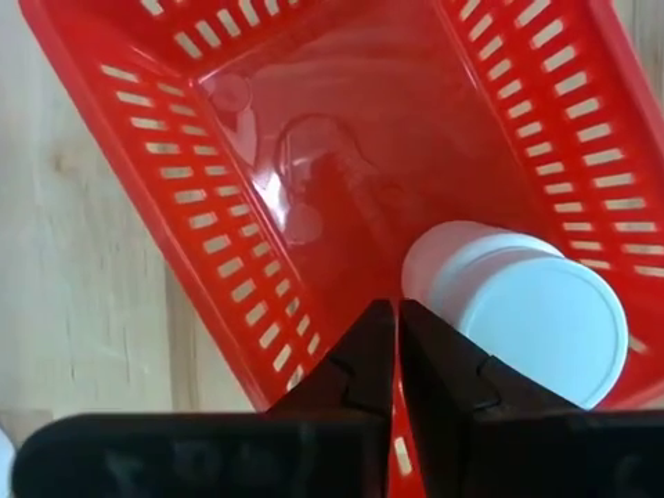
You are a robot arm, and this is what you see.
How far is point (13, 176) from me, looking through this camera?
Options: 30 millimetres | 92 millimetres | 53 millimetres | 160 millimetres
160 millimetres
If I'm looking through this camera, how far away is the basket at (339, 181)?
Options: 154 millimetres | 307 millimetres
154 millimetres
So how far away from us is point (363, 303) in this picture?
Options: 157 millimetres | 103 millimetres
157 millimetres
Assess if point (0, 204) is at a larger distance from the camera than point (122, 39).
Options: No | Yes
Yes
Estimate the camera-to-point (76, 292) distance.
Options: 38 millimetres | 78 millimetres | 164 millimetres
164 millimetres
